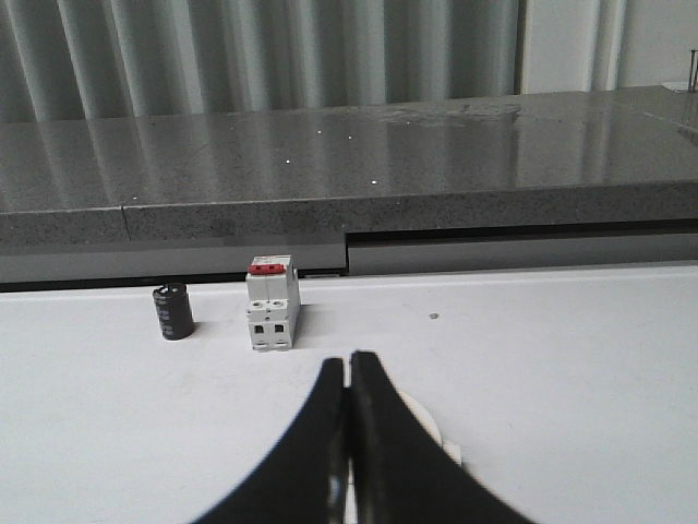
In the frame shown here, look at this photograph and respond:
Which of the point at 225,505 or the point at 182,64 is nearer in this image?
the point at 225,505

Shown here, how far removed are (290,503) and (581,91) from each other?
3.640 ft

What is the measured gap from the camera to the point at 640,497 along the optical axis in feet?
1.032

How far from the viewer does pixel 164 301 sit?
0.486 metres

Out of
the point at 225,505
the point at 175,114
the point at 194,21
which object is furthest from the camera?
the point at 175,114

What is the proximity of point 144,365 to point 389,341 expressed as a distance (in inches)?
8.50

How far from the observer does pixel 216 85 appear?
41.04 inches

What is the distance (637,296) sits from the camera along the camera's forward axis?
1.702ft

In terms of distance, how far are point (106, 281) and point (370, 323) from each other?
0.326 meters

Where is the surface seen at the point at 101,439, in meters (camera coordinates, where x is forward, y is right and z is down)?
(0.391, -0.176, 0.137)

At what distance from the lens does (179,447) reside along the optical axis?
37.8 centimetres

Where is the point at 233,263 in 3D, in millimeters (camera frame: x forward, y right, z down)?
(598, -124, 16)

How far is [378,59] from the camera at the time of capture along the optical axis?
991mm

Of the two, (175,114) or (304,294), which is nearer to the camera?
(304,294)

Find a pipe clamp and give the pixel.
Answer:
(420, 417)

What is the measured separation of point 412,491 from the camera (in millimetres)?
66

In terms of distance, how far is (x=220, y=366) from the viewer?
0.462 meters

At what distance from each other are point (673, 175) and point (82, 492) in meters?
0.582
